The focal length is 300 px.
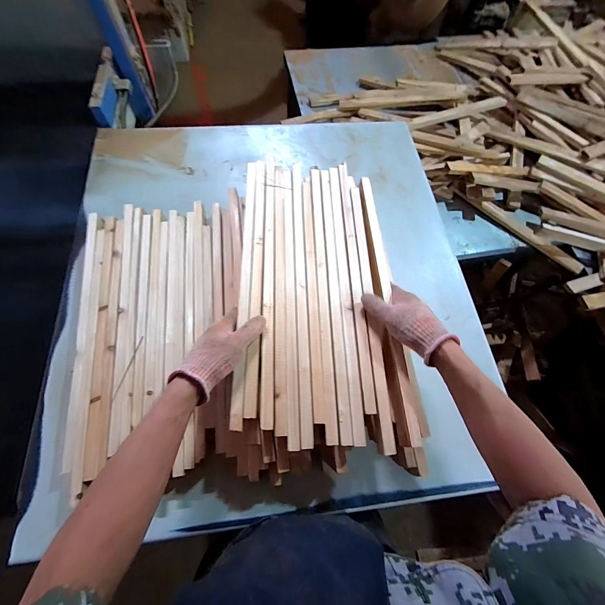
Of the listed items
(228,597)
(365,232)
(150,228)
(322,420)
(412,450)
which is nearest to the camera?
(228,597)

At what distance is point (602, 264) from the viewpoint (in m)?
0.934

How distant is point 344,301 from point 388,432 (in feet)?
0.678

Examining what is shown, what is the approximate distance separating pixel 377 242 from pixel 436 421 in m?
0.348

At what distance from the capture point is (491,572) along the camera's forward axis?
27.6 centimetres

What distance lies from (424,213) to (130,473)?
724 millimetres

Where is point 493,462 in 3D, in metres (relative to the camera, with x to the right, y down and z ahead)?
(0.241, 0.203, 0.374)

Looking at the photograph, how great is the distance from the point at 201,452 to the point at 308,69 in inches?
59.78

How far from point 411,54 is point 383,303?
62.85 inches

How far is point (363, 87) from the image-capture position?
1249mm

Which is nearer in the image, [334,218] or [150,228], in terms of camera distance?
[334,218]

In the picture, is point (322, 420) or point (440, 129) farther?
point (440, 129)

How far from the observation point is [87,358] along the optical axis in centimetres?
51.2

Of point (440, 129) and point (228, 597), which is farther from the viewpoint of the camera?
point (440, 129)

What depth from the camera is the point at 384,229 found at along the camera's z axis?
2.267ft

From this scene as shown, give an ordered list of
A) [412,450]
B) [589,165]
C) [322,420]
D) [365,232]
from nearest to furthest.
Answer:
[322,420], [412,450], [365,232], [589,165]

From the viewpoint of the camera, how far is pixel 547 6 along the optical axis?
1.398 m

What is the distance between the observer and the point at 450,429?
1.731 ft

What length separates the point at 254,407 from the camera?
420mm

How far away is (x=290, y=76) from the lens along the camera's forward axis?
1.283 metres

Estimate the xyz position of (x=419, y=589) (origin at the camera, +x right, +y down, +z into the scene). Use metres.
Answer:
(0.103, 0.252, 0.260)

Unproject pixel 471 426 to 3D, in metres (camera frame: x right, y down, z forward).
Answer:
(0.227, 0.166, 0.397)

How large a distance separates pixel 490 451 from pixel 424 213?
516 mm
